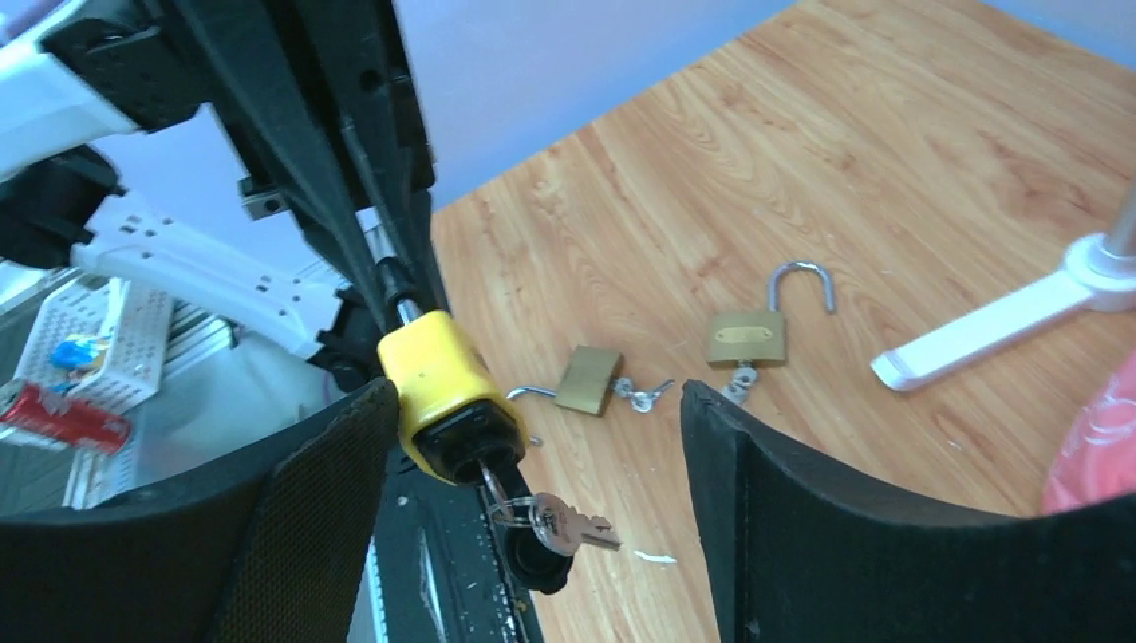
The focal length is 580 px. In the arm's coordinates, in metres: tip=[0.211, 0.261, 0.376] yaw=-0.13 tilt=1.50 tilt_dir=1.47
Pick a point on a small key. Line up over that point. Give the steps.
Small key: pixel (565, 529)
Going straight down, the gripper lands at: (720, 616)
Offset right in the image ~ -0.005 m
Offset up in the image ~ -0.025 m, after correcting for the viewing angle (in raw pixels, the point is above the landing spot)
Image right, in the arm's axes = (cos(yaw), sin(yaw)) = (cos(-0.13), sin(-0.13)) = (0.992, -0.130)
Image up, in the arm's axes = (-sin(yaw), cos(yaw)) = (0.130, 0.992)
Move = offset right * image right + offset up * image up = -0.005 * (0.992, -0.130) + (-0.025) * (0.130, 0.992) = (-0.008, -0.024) m
Goal = tip + move = (0.211, 0.261) + (-0.008, -0.024) = (0.203, 0.237) m
Length of the move = sqrt((-0.008)**2 + (-0.024)**2) = 0.025 m
Already lined up (within 0.02 m)? 0.025 >= 0.02, so no
